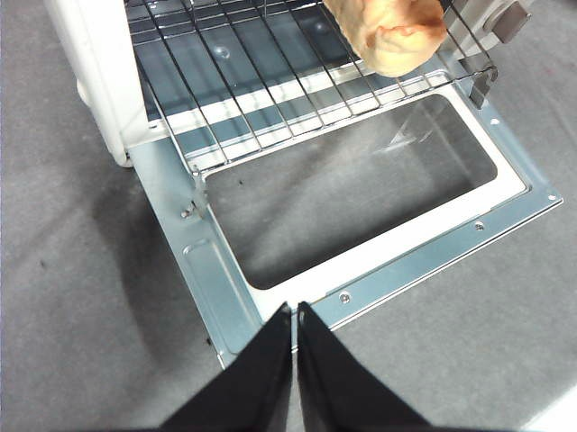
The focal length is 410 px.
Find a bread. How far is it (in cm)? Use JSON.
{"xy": [389, 32], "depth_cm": 26.3}
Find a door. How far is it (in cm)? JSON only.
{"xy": [215, 288], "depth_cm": 24.5}
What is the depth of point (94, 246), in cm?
28.4
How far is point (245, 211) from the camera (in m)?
0.317
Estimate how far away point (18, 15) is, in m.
0.345
